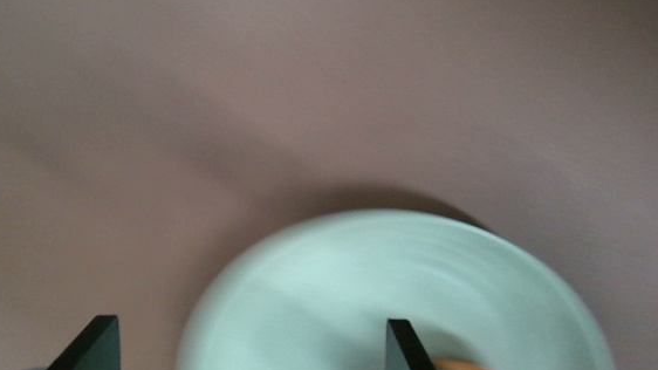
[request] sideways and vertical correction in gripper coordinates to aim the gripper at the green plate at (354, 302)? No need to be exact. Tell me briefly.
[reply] Shift 5 centimeters right and 3 centimeters down.
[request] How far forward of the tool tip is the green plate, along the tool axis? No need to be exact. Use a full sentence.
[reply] The fingertips would draw level with the green plate after a forward move of 10 centimeters.
